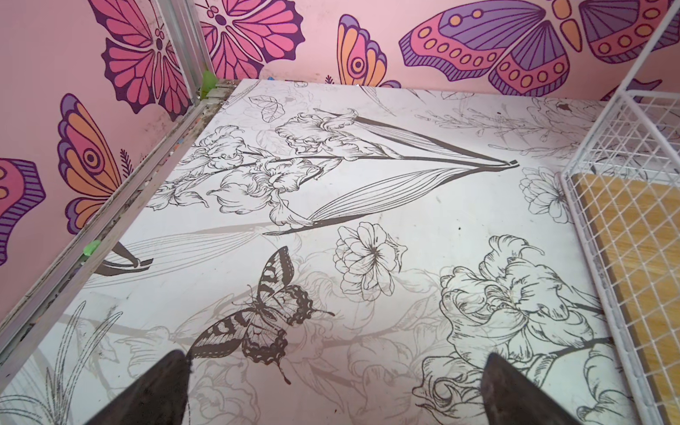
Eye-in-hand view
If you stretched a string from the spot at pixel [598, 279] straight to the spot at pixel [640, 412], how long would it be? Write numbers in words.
seven centimetres
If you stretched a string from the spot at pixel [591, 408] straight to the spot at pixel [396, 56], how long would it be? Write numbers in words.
thirty-nine centimetres
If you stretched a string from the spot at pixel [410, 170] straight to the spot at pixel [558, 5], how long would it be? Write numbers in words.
twenty-seven centimetres
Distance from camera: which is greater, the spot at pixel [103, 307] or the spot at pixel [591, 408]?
the spot at pixel [103, 307]
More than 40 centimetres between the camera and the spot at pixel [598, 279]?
no
